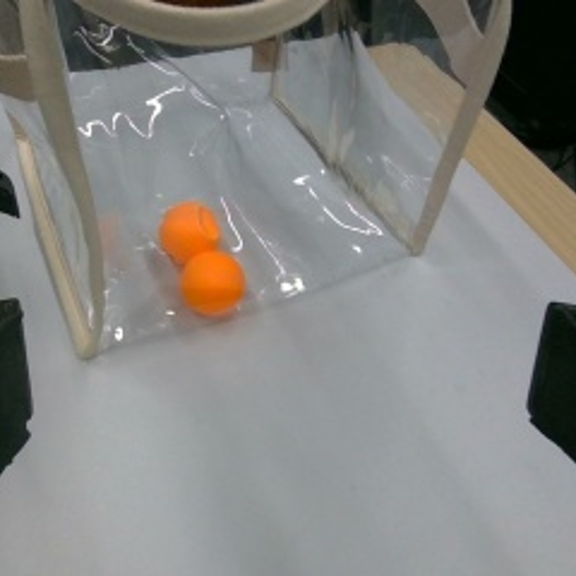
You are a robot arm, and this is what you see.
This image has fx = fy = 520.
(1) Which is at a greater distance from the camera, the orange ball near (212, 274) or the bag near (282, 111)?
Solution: Farther: the bag
